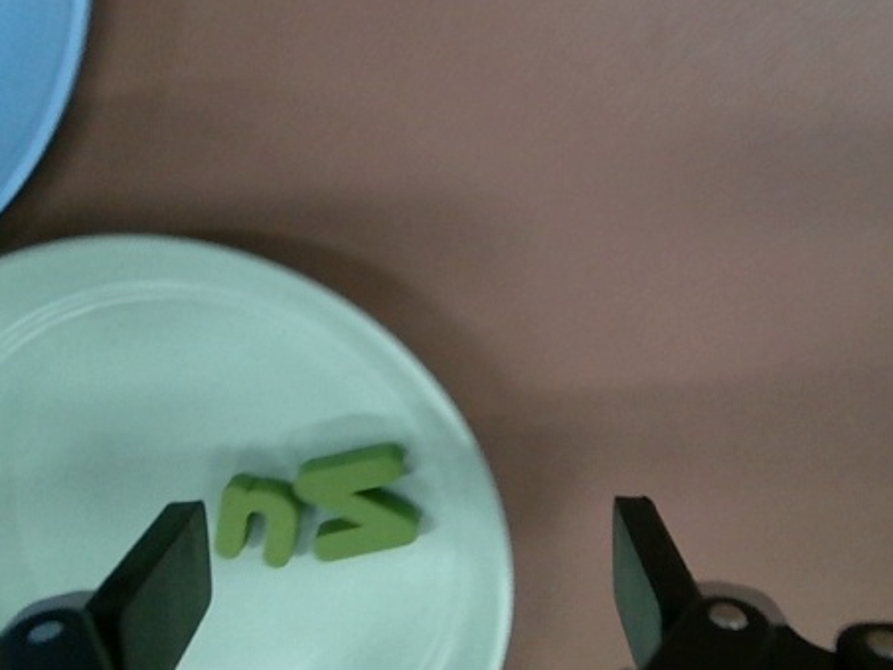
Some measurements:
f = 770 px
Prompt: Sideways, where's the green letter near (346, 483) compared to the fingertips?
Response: 2.2 cm to the left

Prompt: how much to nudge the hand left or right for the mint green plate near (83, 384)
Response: 10.0 cm to the left

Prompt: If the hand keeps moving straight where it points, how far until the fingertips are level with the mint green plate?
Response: 6.2 cm

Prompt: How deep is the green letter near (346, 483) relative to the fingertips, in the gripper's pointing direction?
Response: 5.3 cm

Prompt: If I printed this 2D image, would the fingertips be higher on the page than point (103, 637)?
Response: yes

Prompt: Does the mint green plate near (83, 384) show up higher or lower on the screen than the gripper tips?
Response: higher

